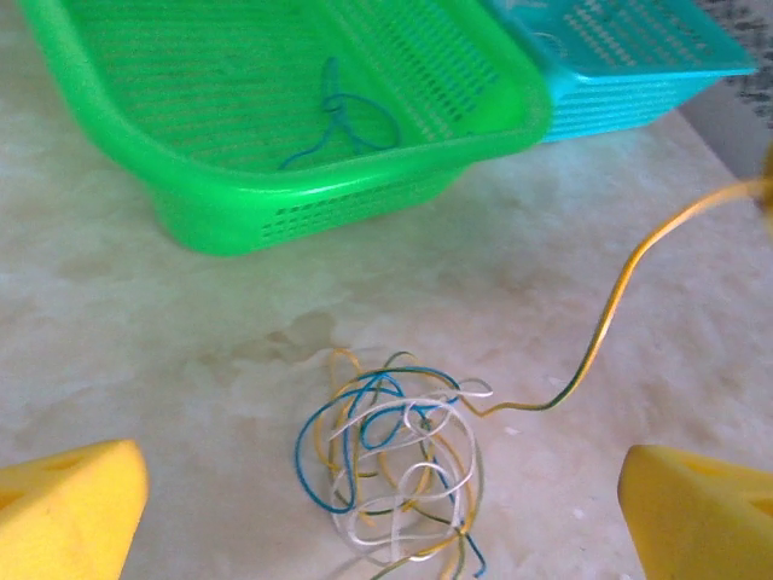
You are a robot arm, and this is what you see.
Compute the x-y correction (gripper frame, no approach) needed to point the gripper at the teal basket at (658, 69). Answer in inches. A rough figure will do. 8 right, then 3 up
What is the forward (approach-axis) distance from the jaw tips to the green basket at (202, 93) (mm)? 273
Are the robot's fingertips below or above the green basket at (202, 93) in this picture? below
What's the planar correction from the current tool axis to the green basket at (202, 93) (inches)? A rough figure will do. 5 left, then 2 up
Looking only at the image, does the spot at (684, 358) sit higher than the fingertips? yes
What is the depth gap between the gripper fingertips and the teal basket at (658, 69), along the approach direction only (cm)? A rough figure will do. 33
